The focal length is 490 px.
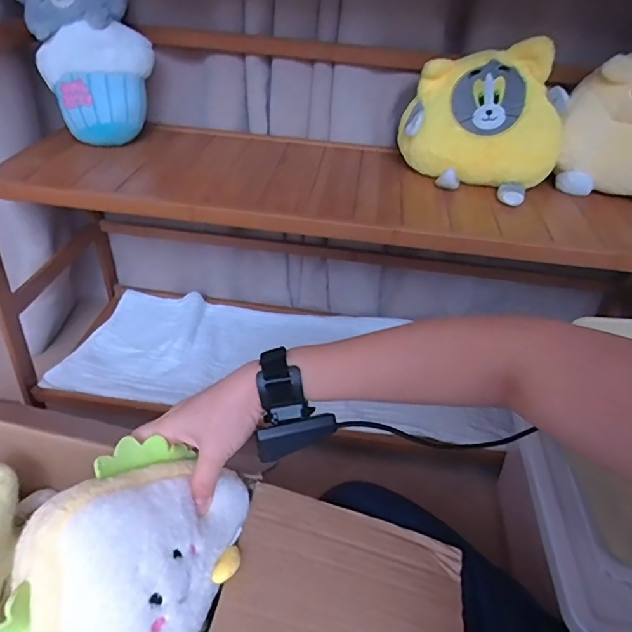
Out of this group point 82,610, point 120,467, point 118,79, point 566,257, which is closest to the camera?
point 82,610

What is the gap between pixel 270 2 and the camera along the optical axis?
71.0cm

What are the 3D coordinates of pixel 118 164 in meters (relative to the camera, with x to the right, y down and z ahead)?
(-0.283, -0.217, 0.699)

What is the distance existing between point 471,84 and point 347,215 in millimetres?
251

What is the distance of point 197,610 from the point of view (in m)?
0.36

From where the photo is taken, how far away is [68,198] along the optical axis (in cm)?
60.0

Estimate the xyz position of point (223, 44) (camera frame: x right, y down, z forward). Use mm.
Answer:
(-142, -417, 746)

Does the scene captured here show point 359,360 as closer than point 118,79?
Yes

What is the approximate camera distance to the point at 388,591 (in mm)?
415

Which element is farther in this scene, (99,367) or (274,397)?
(99,367)

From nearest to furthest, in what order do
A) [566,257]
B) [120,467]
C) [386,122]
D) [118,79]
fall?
[120,467] < [566,257] < [118,79] < [386,122]

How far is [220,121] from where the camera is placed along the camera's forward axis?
2.684 ft

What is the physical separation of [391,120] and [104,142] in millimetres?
434

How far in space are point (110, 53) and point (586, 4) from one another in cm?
62.9

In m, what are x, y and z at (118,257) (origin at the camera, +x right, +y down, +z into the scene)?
(-0.411, -0.121, 1.015)

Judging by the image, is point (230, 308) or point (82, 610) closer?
point (82, 610)

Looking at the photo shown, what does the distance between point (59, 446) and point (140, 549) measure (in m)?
0.22

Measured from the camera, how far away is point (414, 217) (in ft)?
2.00

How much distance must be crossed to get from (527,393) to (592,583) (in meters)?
0.27

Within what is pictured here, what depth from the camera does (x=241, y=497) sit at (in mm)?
435

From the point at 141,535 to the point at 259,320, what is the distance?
0.65 m

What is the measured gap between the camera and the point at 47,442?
49.3cm

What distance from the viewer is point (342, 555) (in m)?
0.42
